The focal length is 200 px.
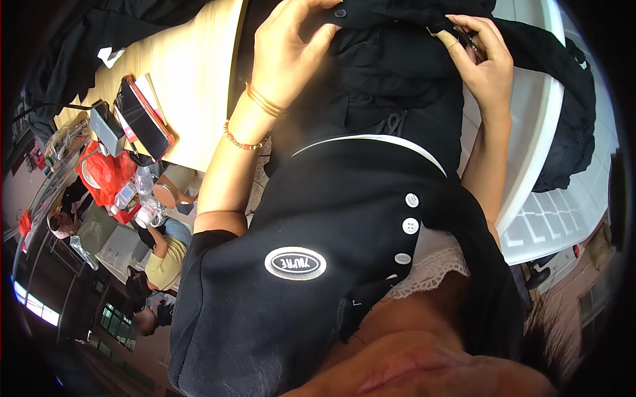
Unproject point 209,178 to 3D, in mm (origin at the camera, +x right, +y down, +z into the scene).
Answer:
(-140, -30, 247)

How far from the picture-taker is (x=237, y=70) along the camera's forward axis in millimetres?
213

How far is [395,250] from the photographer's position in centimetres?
14.1

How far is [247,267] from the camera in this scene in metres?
0.131

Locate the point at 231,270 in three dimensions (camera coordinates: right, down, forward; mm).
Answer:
(-57, 48, 128)

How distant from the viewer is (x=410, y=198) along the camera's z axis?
0.158 metres

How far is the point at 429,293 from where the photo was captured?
0.139m

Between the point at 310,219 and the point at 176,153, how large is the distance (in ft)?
0.975

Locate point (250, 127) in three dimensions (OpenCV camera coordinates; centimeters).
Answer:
(-6.8, -7.9, 20.3)

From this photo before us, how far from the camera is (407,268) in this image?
0.130 m

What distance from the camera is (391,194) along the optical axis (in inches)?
6.28

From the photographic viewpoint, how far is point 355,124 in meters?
0.254

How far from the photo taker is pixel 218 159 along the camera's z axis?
23.9 centimetres
